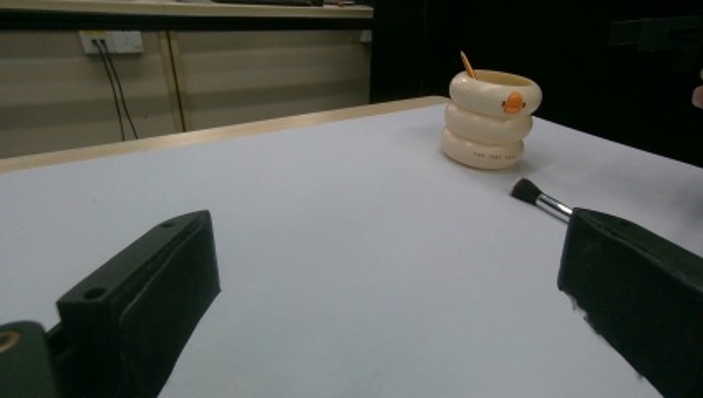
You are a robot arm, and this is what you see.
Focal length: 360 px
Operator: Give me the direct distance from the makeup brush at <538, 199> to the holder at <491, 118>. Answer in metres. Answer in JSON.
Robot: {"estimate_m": 0.101}
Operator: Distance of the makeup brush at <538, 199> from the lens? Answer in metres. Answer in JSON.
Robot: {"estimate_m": 0.360}
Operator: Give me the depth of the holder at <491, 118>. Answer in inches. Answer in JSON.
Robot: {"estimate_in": 15.5}
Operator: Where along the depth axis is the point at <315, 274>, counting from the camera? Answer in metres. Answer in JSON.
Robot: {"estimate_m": 0.257}
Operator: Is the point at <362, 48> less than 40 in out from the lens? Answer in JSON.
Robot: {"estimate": false}
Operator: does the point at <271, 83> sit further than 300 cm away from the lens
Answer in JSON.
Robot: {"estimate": false}
